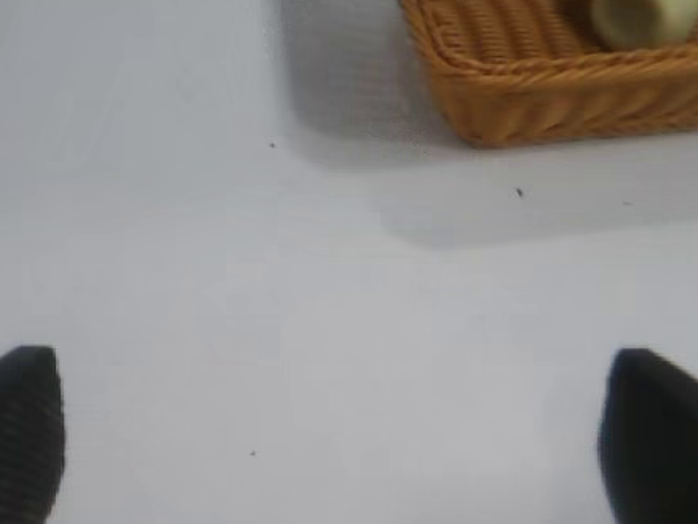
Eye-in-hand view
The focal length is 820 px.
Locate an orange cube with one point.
not in the image

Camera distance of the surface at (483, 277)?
15.3 inches

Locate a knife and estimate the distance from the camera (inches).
not in frame

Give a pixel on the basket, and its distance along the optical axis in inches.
(585, 95), 14.9 inches

